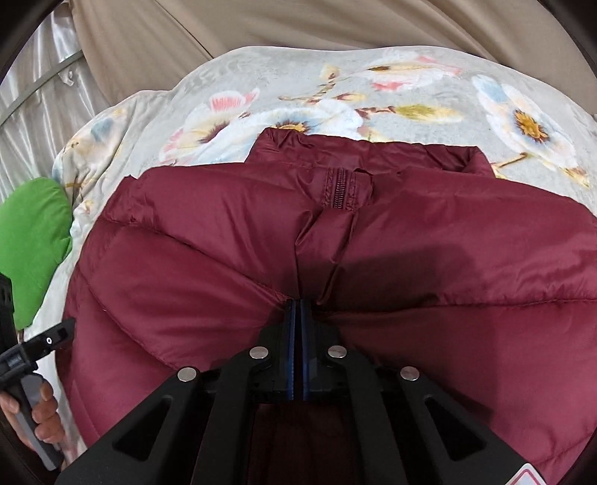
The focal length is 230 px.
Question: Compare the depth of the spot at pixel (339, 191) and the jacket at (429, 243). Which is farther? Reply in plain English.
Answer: The spot at pixel (339, 191) is the more distant one.

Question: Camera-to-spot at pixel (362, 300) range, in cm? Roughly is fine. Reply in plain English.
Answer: It's 11 centimeters away.

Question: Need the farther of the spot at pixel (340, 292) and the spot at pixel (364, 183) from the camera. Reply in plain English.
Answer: It would be the spot at pixel (364, 183).

